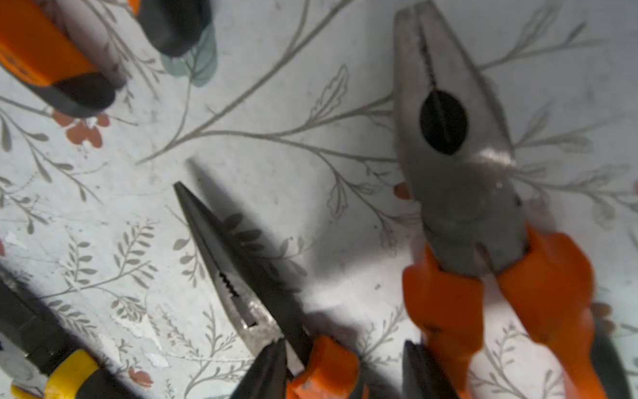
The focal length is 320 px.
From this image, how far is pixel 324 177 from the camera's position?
9.5cm

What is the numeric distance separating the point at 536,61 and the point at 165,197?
0.374ft

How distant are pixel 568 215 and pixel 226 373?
14.1 cm

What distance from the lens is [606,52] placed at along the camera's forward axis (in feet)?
0.208

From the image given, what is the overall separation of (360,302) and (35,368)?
0.141 meters

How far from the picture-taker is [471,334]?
0.079m

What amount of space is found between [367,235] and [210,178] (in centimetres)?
5.2

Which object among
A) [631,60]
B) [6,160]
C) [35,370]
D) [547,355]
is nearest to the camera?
[631,60]

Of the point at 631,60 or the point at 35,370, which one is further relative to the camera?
the point at 35,370

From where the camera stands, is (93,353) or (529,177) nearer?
(529,177)

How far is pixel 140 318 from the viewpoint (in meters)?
0.146

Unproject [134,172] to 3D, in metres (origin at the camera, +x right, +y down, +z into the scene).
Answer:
(-0.060, -0.009, 0.112)

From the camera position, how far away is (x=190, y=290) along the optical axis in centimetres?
13.1

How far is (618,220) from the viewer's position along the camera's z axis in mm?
78

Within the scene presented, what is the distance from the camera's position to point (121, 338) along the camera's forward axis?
0.511 ft

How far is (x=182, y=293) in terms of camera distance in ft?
0.434

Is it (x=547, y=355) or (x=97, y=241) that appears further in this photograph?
(x=97, y=241)

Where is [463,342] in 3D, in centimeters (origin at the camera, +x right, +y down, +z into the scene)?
(3.6, 3.3, 8.0)

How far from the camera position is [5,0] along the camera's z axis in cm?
8.3

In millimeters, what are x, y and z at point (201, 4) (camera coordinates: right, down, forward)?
(-30, -46, 82)

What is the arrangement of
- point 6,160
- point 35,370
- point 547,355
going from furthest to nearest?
point 35,370, point 6,160, point 547,355

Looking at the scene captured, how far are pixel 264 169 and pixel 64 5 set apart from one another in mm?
68

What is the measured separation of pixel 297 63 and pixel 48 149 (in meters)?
0.094
